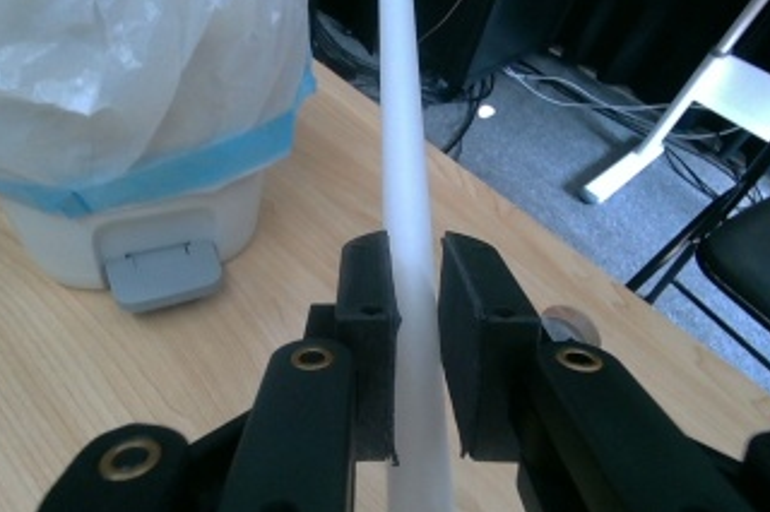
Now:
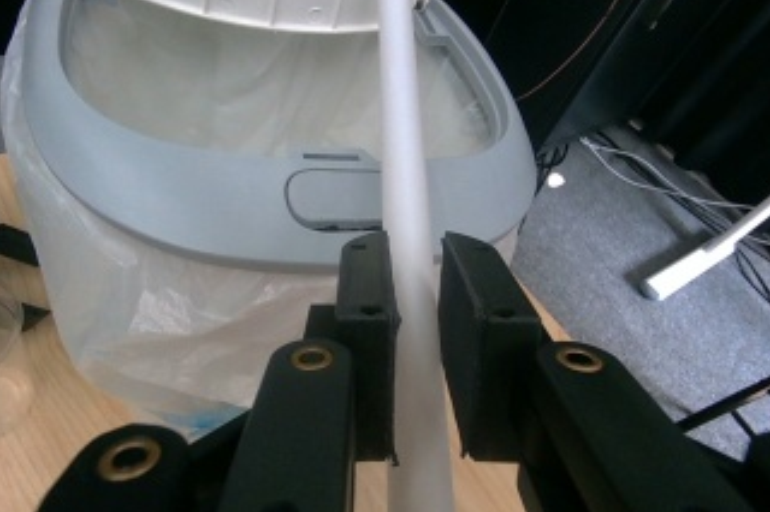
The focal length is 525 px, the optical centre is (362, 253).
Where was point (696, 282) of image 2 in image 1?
[632, 183]
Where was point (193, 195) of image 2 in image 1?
out of view
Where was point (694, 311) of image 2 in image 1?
[633, 209]
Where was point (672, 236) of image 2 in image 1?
[605, 146]
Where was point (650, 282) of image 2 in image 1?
[588, 188]
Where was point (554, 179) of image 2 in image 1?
[485, 110]
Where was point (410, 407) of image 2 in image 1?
moved
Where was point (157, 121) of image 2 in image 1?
out of view
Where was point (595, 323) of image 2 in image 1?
[541, 232]
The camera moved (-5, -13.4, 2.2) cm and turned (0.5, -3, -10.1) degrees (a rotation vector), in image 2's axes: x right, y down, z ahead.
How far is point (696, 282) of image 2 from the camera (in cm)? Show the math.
Same point in image 1: (632, 183)
Lens distortion: small
Without the rotation = (632, 183) rotated by (-0.5, 3, 10.1) degrees = (675, 238)
Shift in y = 238 - 282 = -44 px
Pixels from centre = 238 - 253 = -15 px
Depth = (focal length * move down - pixels from centre * move ahead) / shift = (525 * (-13.4) - (-15) * 2.2) / (-44) = (-7035 - (-33)) / (-44) = -7002 / (-44) = 159.1 cm
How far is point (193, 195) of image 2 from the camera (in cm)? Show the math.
Same point in image 1: out of view, so can't triangulate
Estimated depth ≈ 14.7 cm
